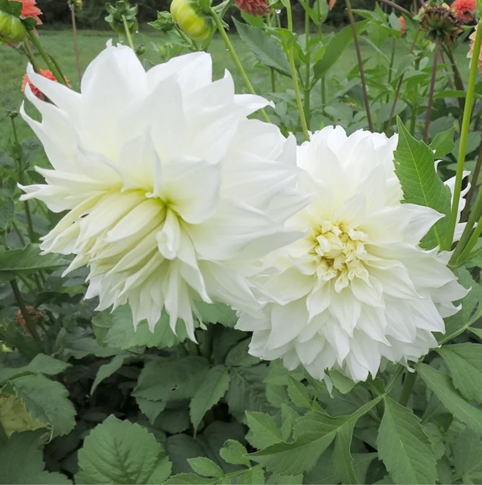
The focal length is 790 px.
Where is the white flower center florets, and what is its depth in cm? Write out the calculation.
Position in the image: (339, 253)
Opposite edges: (325, 220), (350, 280)
Apparent span = √((350 - 325)² + (280 - 220)²) = 65 px
Physical span ≈ 4.9 cm
Depth = focal length · physical span / apparent span = 790 · 4.9 / 65 = 59.6 cm
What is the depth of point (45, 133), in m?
0.523
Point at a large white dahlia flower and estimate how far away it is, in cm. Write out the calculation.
Position in the image: (162, 183)
Opposite edges: (31, 69), (254, 309)
Apparent span = √((254 - 31)² + (309 - 69)²) = 328 px
Physical span ≈ 21.3 cm
Depth = focal length · physical span / apparent span = 790 · 21.3 / 328 = 51.3 cm
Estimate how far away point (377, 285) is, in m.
0.588
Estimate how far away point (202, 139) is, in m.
0.509
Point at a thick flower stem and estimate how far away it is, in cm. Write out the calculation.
Position in the image: (236, 59)
Opposite edges: (212, 8), (268, 122)
Apparent span = √((268 - 212)² + (122 - 8)²) = 127 px
Physical span ≈ 11.0 cm
Depth = focal length · physical span / apparent span = 790 · 11.0 / 127 = 68.4 cm
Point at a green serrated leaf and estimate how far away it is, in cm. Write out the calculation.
Position in the image: (421, 182)
Opposite edges: (399, 118), (443, 246)
Apparent span = √((443 - 399)² + (246 - 118)²) = 135 px
Physical span ≈ 9.9 cm
Depth = focal length · physical span / apparent span = 790 · 9.9 / 135 = 57.9 cm
